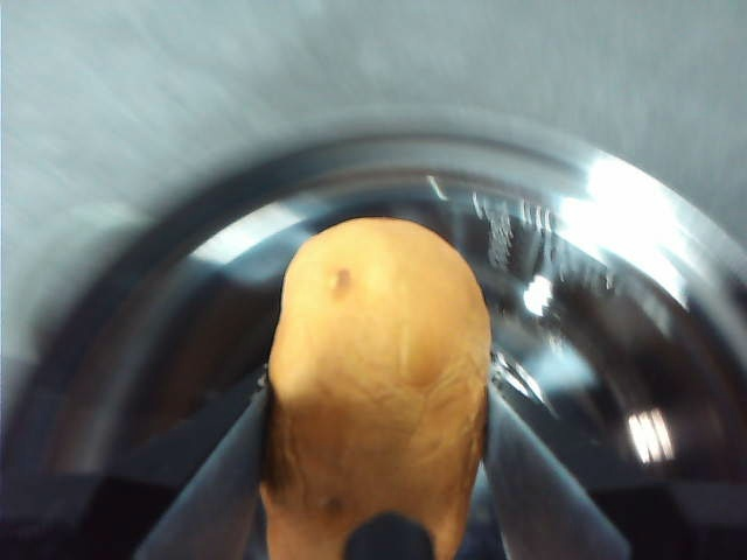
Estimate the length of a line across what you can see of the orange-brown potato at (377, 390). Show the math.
Physical size ≈ 6.0 cm
Edge pixels: (369, 517), (388, 219)
Size in the image = √((388 − 369)² + (517 − 219)²) = 299 px
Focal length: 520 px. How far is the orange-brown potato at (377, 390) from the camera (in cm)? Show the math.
Distance = focal length × physical size / size in the image = 520 × 6.0 / 299 = 10.4 cm
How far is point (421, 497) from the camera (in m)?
0.100
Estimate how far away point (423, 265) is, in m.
0.107
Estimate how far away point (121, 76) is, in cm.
39.9
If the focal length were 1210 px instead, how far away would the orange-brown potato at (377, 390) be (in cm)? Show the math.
Distance = focal length × physical size / size in the image = 1210 × 6.0 / 299 = 24.3 cm
